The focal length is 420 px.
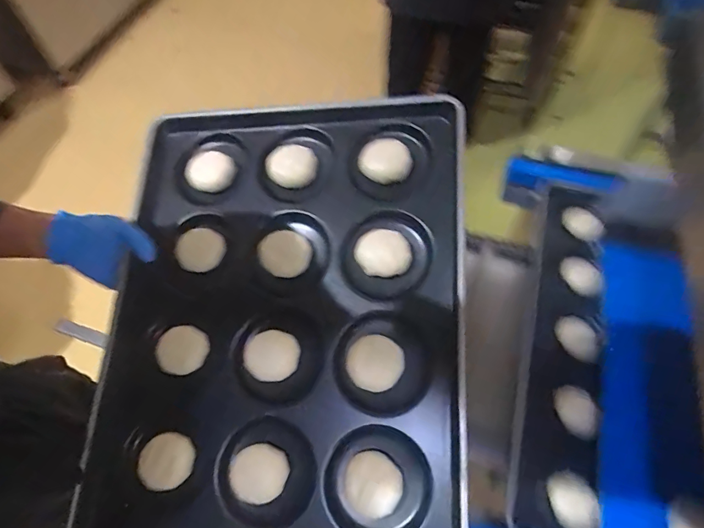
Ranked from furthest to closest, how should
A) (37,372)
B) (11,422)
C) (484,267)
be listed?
(484,267), (37,372), (11,422)

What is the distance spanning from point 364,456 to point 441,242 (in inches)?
9.28

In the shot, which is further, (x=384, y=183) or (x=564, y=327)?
(x=564, y=327)

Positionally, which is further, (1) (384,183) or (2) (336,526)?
(1) (384,183)

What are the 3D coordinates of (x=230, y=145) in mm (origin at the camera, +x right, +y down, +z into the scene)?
(-159, -155, 550)

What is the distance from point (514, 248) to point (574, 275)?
0.108 meters

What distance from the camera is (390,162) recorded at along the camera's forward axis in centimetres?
49.6

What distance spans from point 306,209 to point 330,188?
39 millimetres

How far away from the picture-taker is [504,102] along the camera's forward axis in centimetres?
202.6

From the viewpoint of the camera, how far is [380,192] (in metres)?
0.498

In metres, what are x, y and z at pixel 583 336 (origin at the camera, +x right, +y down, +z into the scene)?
(0.352, 0.110, 0.640)

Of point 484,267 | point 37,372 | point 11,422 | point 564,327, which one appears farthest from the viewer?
point 484,267

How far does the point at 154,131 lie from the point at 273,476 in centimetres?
45.4

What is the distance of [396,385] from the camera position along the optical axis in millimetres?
433

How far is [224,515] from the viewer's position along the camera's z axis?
429mm

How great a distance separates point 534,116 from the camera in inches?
77.08

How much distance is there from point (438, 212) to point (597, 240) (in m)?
0.416

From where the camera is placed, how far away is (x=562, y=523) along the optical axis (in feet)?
1.711

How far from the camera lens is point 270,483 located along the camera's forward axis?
430mm

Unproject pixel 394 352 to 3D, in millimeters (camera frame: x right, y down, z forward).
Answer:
(44, 92, 441)

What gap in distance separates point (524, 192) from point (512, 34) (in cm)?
152.9

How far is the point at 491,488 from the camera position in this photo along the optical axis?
2.139 feet
